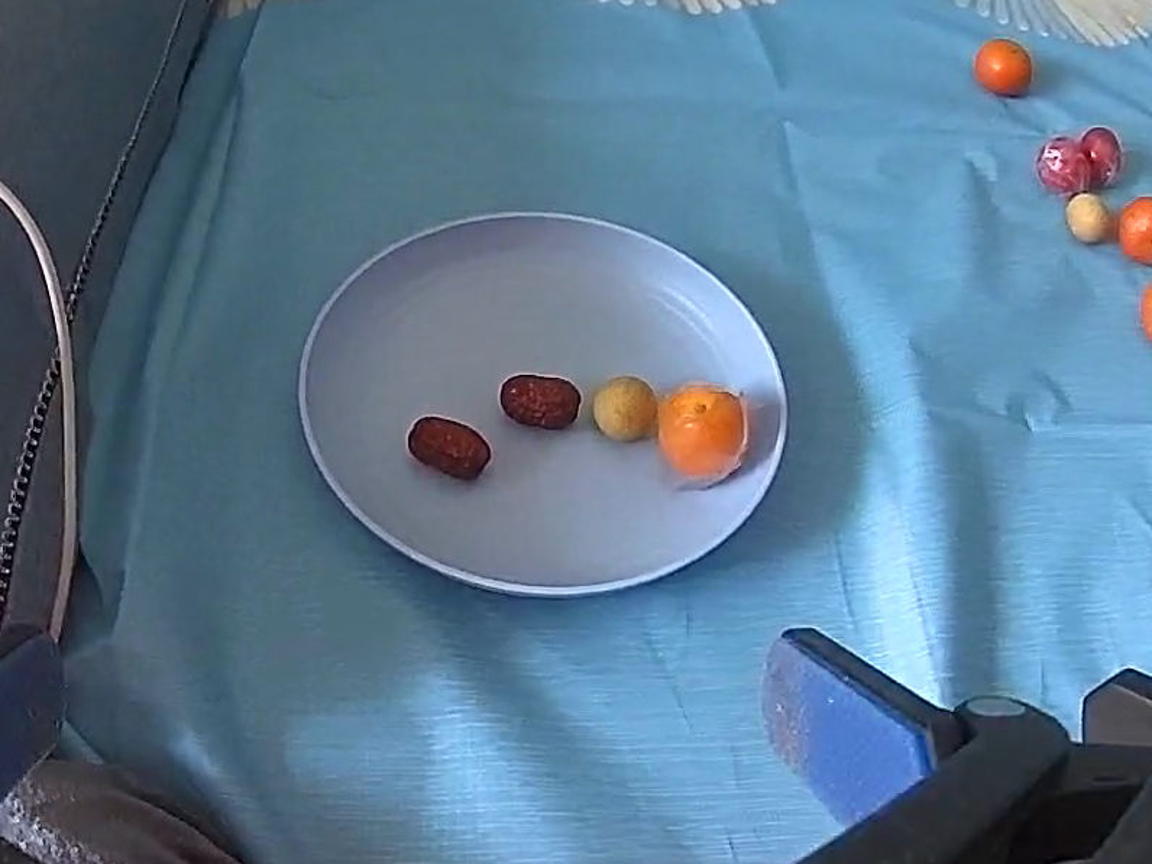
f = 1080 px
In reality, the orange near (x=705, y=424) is 4 centimeters wide.
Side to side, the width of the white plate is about 20 centimeters.
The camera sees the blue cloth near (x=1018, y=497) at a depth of 41 centimeters.
